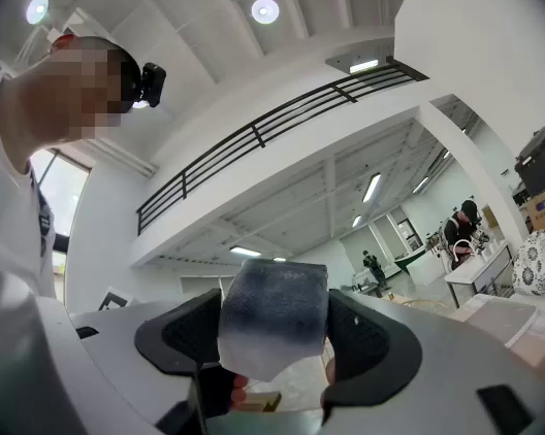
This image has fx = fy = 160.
How far off is point [244, 169] from point [242, 74] in meters?
Answer:
3.02
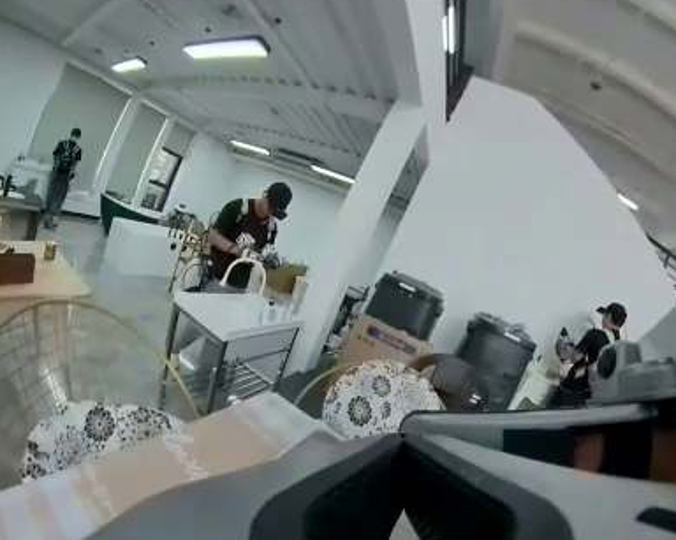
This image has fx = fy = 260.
How far off is point [261, 326] from point [367, 78] in meters?
Answer:
2.24
